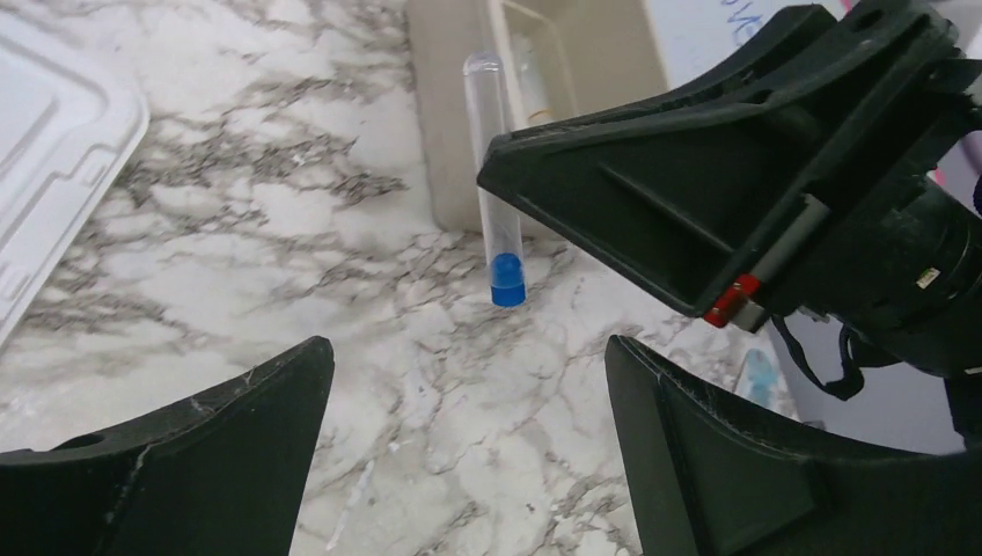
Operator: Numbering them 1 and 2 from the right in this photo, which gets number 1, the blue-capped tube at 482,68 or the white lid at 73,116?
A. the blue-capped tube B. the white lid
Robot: A.
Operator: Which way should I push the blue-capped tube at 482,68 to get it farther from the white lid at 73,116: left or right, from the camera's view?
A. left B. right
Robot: B.
